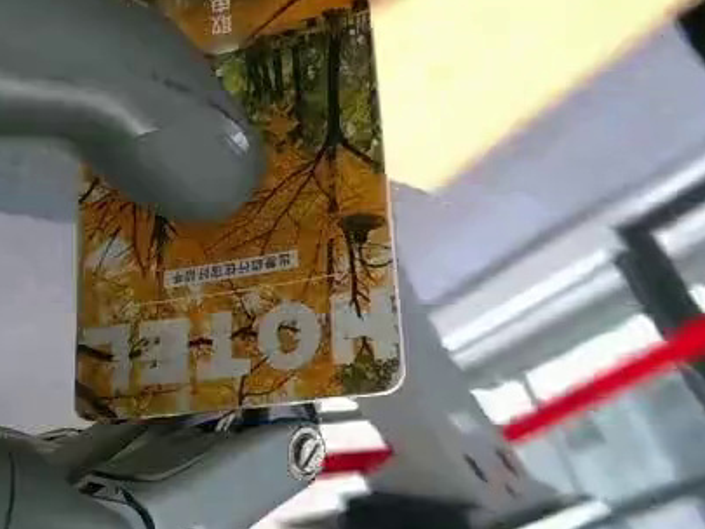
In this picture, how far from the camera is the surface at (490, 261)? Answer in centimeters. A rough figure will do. Roughly 329 centimeters.
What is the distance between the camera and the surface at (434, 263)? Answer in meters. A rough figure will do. Roughly 3.06 meters.
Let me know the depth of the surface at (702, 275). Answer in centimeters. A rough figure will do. Roughly 337 centimeters.
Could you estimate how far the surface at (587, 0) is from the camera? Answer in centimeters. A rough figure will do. Roughly 51 centimeters.
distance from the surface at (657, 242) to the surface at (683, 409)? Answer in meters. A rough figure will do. Roughly 0.70 meters.
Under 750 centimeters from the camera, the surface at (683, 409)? Yes.
